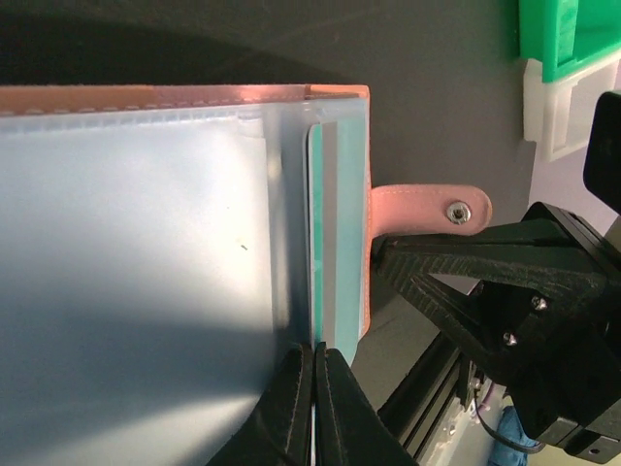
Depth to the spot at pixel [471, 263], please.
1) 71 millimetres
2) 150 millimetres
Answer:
2)
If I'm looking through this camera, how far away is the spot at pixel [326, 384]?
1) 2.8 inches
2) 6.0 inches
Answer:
1)
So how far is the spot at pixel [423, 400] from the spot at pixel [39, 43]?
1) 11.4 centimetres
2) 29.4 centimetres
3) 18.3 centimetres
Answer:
2)
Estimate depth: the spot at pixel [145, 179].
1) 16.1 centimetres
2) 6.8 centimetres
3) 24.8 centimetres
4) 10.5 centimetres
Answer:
2)
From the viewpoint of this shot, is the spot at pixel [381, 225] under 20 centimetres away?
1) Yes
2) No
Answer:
1)
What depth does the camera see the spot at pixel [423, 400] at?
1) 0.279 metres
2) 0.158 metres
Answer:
1)
